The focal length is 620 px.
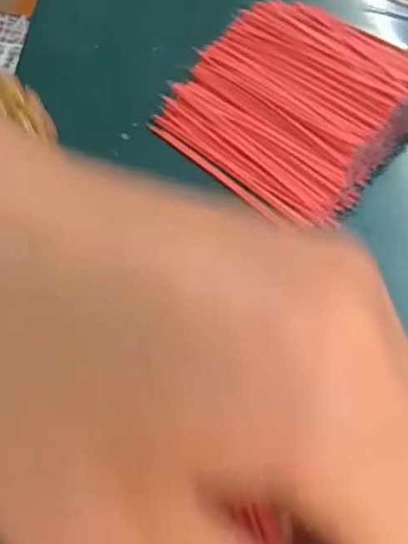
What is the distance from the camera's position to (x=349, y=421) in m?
0.075

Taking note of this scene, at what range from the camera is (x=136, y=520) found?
90mm

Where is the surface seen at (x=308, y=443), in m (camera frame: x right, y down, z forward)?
(0.012, 0.020, 0.076)

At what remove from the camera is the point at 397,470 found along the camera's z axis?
0.262 feet

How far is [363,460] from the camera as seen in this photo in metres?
0.078

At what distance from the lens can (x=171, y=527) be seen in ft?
0.296

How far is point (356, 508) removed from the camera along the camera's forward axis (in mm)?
81

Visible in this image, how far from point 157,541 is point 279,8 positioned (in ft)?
0.758

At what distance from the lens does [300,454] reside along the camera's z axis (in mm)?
77

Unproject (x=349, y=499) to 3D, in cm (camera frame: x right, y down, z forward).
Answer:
(1.8, 2.8, 8.1)

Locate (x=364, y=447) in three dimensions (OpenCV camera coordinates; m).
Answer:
(0.019, 0.021, 0.077)

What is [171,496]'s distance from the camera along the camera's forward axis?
0.290 ft

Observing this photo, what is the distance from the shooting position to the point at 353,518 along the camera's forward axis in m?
0.082
